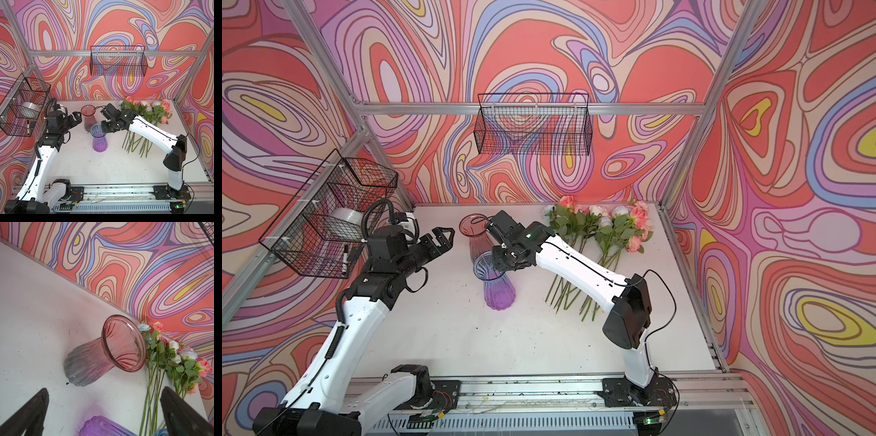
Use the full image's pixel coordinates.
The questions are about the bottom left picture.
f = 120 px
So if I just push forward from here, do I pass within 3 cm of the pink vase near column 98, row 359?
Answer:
Nope.
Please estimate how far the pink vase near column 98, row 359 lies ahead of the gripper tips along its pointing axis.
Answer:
11.9 cm.
